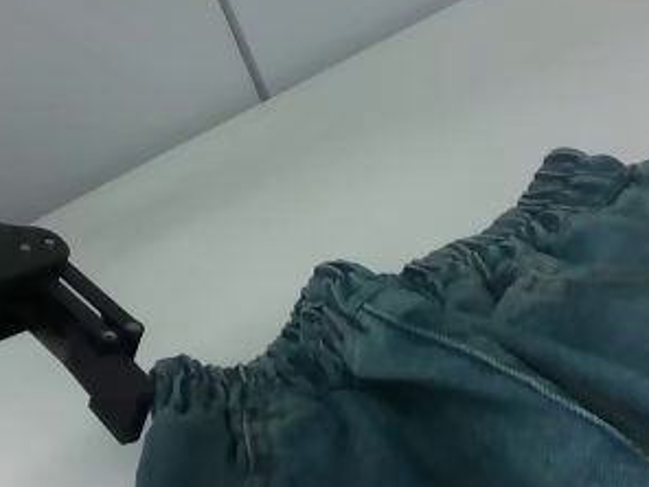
| the surface at (262, 49) distance from lens (cm) | 87 |
| the surface at (286, 308) depth (cm) | 61 |
| the surface at (334, 123) to the surface at (498, 229) depth separation (cm) | 24 |
| depth order the surface at (40, 442) vs the surface at (439, 457) - farther | surface at (40, 442) |
| depth reading for the surface at (601, 409) (cm) | 44 |
| direct distance the surface at (40, 442)–the surface at (286, 308) (cm) | 13 |
